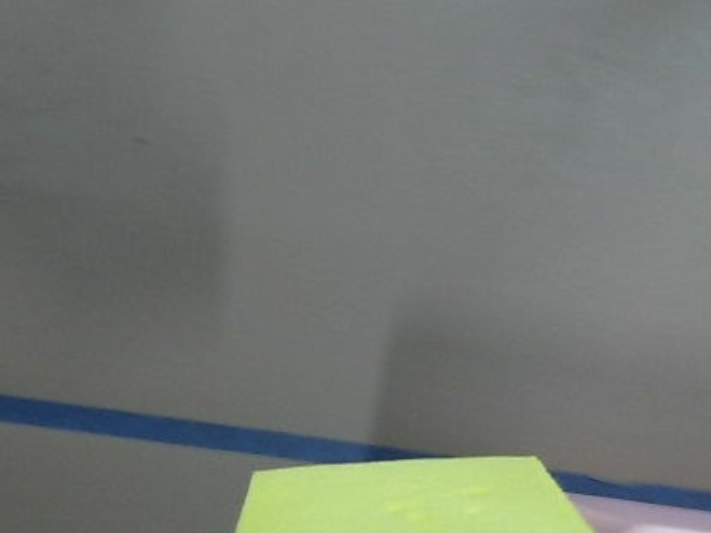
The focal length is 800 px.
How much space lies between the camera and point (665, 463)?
0.348 metres

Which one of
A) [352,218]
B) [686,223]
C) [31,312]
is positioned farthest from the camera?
[686,223]

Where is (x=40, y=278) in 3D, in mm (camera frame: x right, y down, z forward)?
(-119, 4, 302)

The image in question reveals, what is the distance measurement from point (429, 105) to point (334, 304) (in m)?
0.094

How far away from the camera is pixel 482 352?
33.5 cm

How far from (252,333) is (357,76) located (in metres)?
0.115

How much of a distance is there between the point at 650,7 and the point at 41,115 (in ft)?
0.883

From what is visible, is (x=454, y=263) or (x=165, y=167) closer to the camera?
(x=165, y=167)

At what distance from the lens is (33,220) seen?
303 millimetres

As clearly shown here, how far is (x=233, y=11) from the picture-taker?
0.321 metres

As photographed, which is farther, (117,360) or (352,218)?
(352,218)

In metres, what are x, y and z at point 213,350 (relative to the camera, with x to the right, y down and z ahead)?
(-0.055, 0.033, 0.313)

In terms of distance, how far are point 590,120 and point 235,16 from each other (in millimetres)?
161

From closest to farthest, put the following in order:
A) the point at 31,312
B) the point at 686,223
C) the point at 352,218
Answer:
the point at 31,312, the point at 352,218, the point at 686,223

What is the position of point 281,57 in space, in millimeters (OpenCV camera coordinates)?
(-30, -86, 324)

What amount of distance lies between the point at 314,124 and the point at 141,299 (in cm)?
9.8

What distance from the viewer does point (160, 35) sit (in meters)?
0.315

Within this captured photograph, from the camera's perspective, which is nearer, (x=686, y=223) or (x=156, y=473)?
(x=156, y=473)

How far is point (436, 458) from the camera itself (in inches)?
12.98

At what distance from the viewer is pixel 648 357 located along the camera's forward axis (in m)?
0.349

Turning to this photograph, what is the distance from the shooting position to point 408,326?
329 millimetres

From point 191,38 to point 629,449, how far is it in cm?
25.2

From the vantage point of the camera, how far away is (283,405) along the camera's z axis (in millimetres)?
317
